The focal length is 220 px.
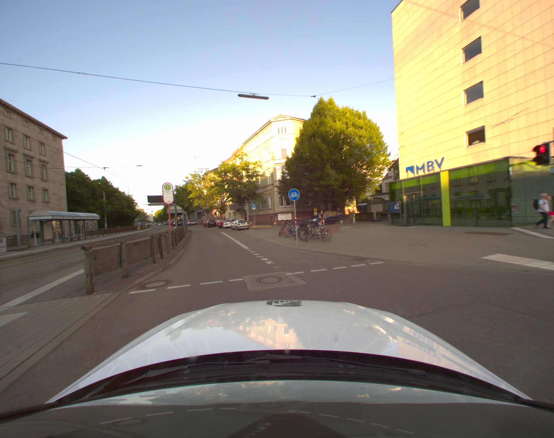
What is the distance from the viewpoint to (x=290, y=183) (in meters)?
24.6

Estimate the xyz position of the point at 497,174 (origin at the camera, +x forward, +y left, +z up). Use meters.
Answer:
(13.20, -13.76, 2.72)

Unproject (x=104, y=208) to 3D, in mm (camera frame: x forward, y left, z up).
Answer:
(60639, 47705, 2751)

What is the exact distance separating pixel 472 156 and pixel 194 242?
74.2 ft

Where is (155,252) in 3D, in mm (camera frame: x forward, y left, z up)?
(7426, 4124, -1109)

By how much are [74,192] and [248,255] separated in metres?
62.9

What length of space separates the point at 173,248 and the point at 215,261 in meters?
4.00

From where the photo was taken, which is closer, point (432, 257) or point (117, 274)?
point (117, 274)

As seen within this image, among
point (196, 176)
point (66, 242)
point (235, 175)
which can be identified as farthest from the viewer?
point (196, 176)

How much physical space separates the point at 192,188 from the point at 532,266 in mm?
53551

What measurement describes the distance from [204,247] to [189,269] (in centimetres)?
596

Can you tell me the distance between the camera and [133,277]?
616 centimetres

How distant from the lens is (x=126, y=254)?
601 centimetres

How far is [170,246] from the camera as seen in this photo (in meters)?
10.3

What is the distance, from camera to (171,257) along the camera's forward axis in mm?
9104

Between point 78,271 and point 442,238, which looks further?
point 442,238

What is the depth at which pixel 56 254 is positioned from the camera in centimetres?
1449

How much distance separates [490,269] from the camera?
5.59 m

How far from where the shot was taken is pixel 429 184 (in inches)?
644

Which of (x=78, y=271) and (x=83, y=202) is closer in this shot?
(x=78, y=271)

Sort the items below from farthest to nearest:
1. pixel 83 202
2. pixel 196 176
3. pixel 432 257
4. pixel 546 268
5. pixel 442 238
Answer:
pixel 83 202 → pixel 196 176 → pixel 442 238 → pixel 432 257 → pixel 546 268

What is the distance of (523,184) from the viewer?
566 inches

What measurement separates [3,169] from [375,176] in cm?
5140
